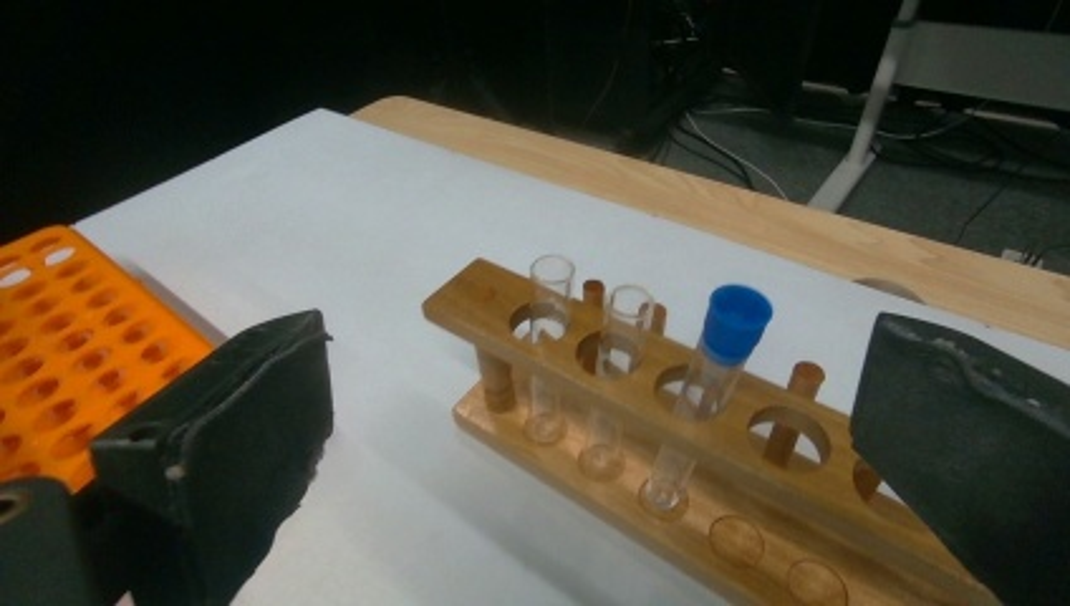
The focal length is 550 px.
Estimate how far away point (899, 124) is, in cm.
171.1
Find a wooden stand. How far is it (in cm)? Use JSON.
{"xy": [788, 534], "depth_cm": 20.7}
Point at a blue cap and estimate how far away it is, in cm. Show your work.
Position in the image: (740, 309)
Endpoints: (715, 357), (749, 289)
Size in the image = sqrt((749 - 715)**2 + (357 - 289)**2) = 76 px
Physical size ~ 2.0 cm
Depth = focal length * physical size / size in the image = 550 * 2.0 / 76 = 14.5 cm
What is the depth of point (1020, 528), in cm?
6.3
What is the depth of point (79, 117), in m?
0.900
